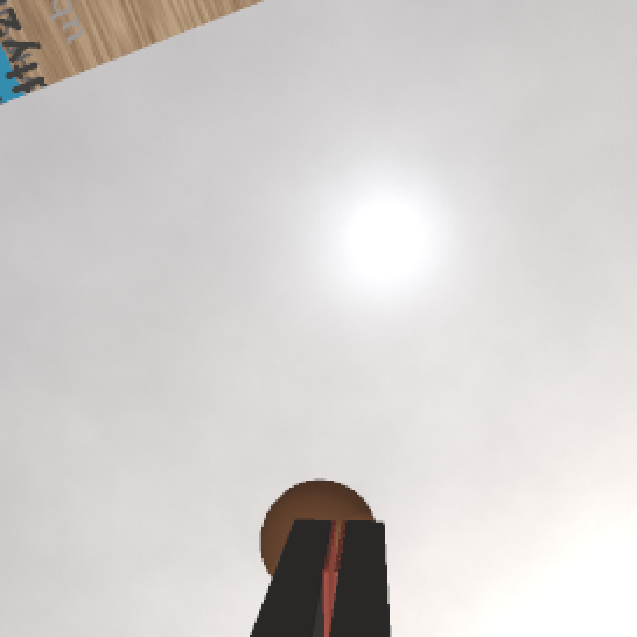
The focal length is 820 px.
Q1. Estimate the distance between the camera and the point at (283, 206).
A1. 15.1 inches from the camera.

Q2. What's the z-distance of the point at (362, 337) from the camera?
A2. About 15.5 inches.

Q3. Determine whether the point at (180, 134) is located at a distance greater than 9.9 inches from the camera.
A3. yes

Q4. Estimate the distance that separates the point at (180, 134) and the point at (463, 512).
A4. About 9.1 inches.

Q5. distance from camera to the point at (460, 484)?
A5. I'd say 16.1 inches.

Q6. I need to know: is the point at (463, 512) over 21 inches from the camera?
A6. no

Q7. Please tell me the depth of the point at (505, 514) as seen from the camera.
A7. Depth: 16.1 inches.

